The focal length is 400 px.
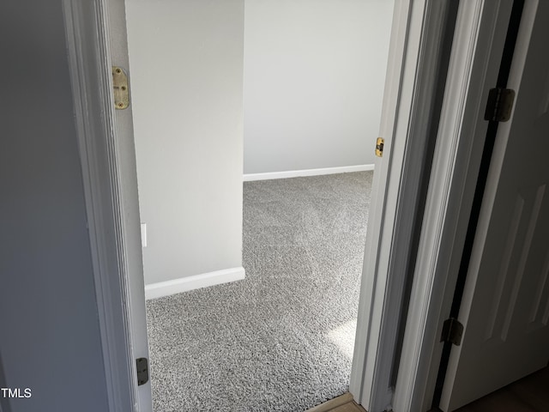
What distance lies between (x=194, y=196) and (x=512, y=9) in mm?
1542

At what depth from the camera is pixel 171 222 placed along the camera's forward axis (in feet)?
6.86

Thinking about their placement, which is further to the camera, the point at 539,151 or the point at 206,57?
the point at 206,57

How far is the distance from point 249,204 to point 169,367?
6.98 feet

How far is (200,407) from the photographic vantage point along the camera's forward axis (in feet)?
4.91

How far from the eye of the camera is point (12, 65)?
67 centimetres

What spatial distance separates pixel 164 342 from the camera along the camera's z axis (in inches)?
72.8

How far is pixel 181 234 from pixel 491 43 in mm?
1625

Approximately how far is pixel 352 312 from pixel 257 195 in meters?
2.04

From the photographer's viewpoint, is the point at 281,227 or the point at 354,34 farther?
the point at 354,34

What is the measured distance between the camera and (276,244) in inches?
114

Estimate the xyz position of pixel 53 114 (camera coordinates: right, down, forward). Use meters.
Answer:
(-0.40, -0.16, 0.72)

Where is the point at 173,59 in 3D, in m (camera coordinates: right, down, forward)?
(-0.46, -0.67, 1.84)

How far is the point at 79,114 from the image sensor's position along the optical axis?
2.43 feet

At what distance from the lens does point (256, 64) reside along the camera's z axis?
13.5ft

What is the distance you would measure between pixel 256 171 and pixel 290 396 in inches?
124

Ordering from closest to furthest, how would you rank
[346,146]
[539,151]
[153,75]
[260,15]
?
[539,151], [153,75], [260,15], [346,146]

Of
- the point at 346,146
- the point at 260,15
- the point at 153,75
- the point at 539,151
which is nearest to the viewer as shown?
the point at 539,151

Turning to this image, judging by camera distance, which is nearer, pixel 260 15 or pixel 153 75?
pixel 153 75

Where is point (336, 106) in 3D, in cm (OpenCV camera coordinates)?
(73, -117, 469)

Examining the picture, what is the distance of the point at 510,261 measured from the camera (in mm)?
1354

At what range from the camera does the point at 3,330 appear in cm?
78

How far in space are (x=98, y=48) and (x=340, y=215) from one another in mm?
2974
